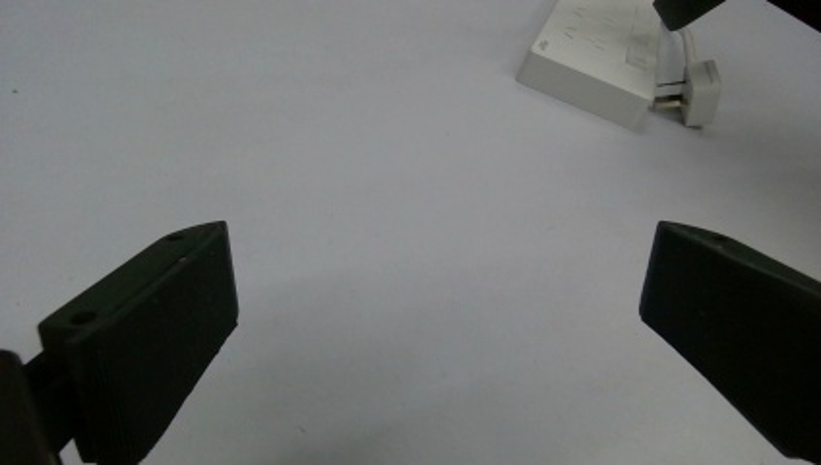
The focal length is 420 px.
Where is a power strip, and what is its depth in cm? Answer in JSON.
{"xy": [591, 61], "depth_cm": 27.8}
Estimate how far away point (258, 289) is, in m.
0.164
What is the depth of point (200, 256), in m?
0.079
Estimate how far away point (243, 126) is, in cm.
21.5
